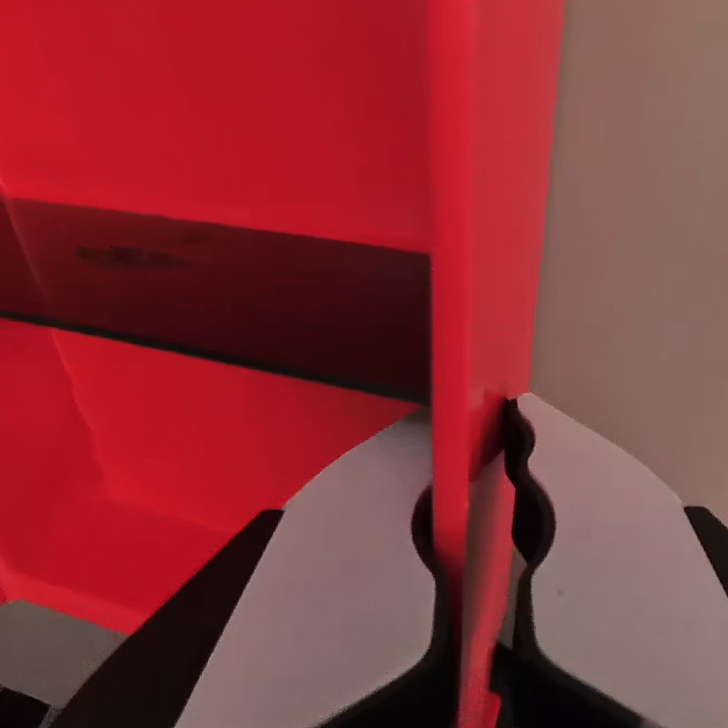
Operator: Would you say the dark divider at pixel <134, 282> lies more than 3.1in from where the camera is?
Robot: Yes.
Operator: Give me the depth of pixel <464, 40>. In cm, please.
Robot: 7.4cm.
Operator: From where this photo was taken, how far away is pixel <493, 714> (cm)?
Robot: 20.5cm.
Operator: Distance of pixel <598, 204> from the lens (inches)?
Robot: 6.0in.
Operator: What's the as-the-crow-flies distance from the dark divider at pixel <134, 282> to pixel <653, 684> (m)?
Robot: 0.139m.
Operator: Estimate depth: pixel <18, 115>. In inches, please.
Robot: 8.6in.
